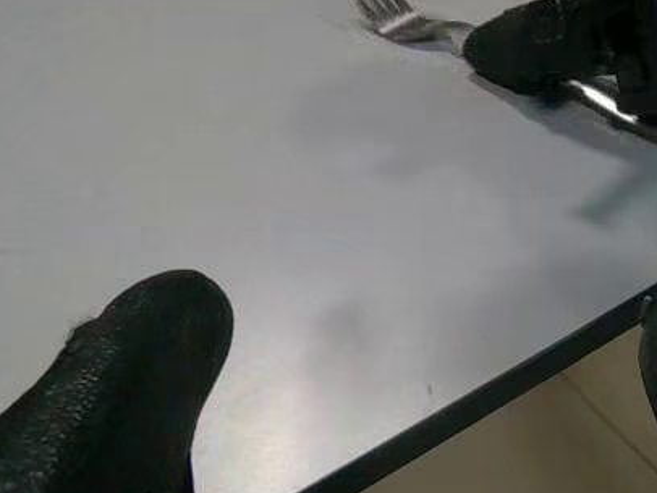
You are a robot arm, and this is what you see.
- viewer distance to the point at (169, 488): 3 inches
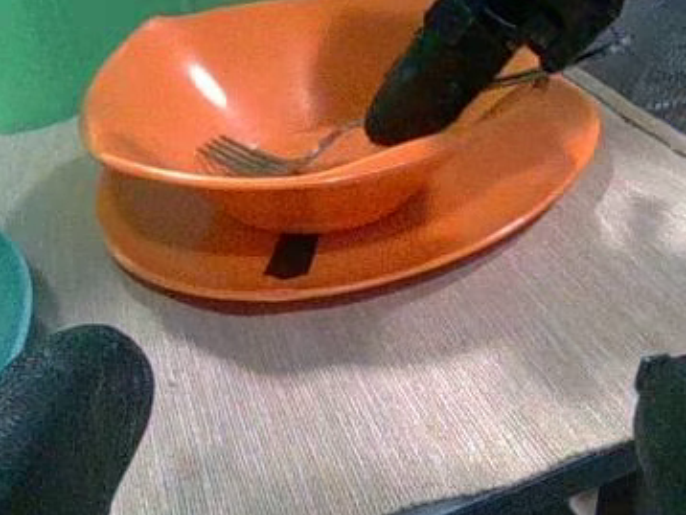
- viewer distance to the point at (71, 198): 14 inches
